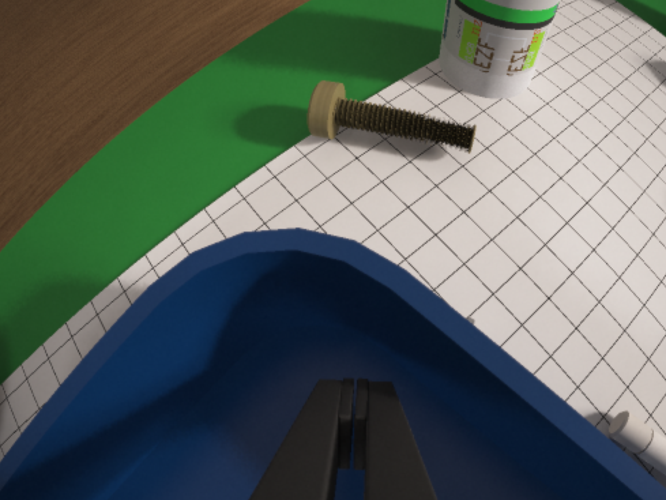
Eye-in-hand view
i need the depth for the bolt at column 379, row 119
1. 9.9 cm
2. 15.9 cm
2. 15.9 cm

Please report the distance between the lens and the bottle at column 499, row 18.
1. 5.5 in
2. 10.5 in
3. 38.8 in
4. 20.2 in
1. 5.5 in

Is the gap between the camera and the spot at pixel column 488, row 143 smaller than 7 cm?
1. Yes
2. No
2. No

